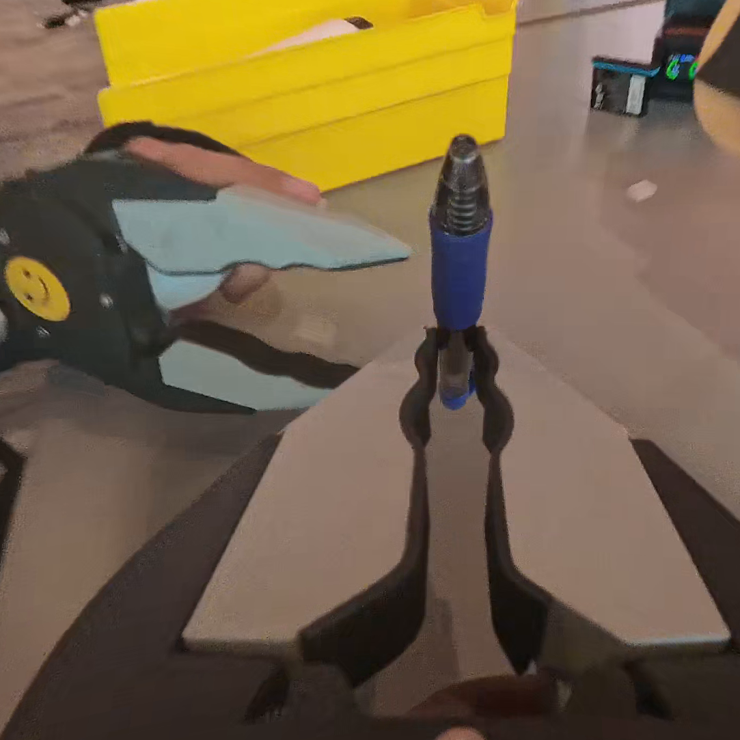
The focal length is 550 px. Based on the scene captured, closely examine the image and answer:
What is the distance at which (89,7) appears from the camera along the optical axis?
451.6 cm

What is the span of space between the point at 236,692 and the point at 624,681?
0.042 metres

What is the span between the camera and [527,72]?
552 millimetres

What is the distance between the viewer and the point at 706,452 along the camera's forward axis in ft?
0.717

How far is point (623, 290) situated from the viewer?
0.301 m

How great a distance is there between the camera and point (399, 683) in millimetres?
188

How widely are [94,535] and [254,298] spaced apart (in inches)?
6.37

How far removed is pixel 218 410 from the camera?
0.798 feet

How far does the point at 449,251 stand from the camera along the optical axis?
10.1cm

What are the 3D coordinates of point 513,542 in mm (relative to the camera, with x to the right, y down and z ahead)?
(20, 24, 73)

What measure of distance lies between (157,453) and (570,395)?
0.769 ft

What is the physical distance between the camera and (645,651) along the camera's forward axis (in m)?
0.058

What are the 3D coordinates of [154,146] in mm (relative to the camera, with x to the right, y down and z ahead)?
(-81, -87, 237)

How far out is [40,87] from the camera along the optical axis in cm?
345.3

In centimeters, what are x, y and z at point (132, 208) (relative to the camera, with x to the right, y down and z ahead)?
(-7.8, -5.5, 20.6)

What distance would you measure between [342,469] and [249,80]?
0.344 meters

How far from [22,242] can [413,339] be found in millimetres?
173
